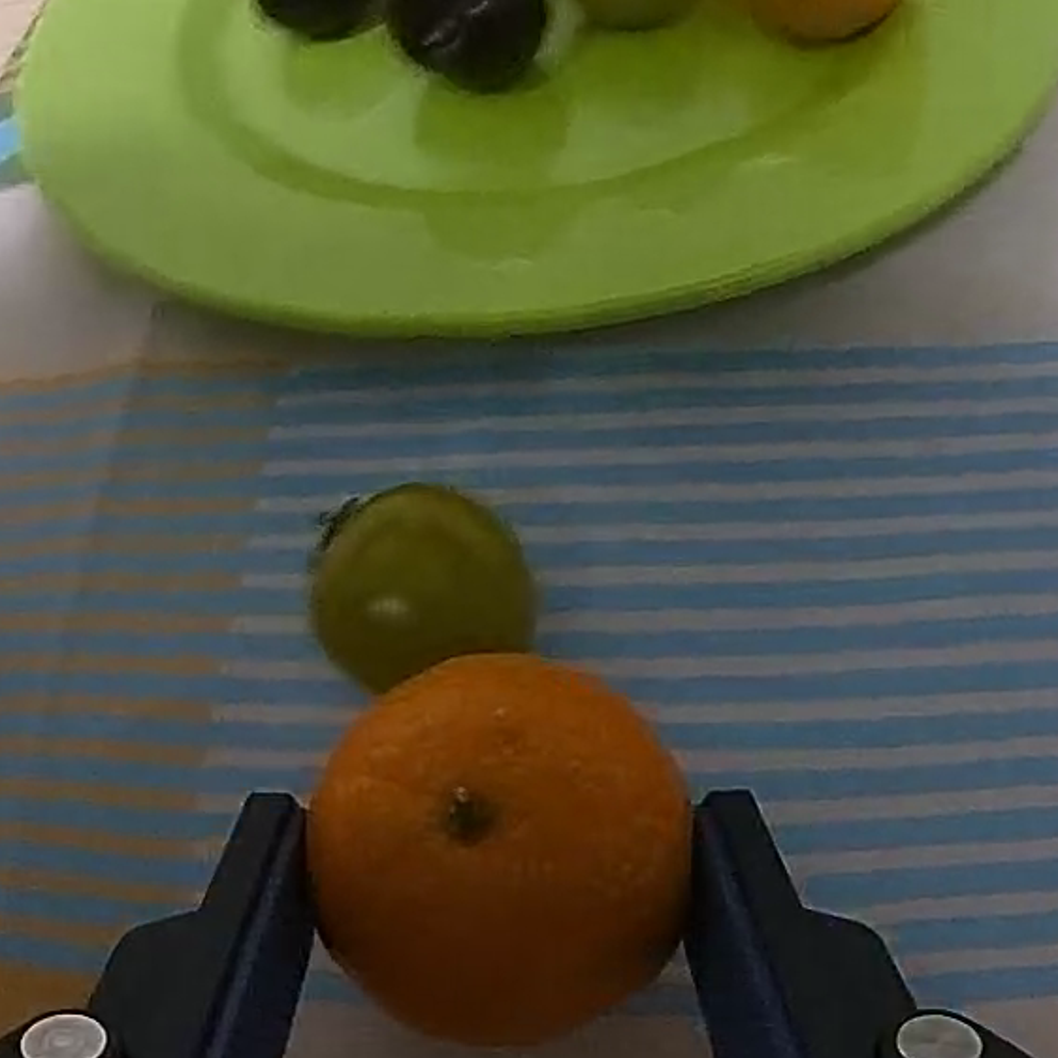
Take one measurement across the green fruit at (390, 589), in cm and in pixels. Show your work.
Actual size ≈ 2.9 cm
Edges: (307, 614), (522, 551)
Apparent size = sqrt((522 - 307)^2 + (614 - 551)^2) = 224 px
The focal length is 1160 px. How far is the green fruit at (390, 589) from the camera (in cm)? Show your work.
Depth = focal length * actual size / apparent size = 1160 * 2.9 / 224 = 15.0 cm
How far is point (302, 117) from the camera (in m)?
0.218
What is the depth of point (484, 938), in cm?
9.4
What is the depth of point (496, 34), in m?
0.197
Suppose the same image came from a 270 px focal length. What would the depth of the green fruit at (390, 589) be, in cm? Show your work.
Depth = focal length * actual size / apparent size = 270 * 2.9 / 224 = 3.5 cm
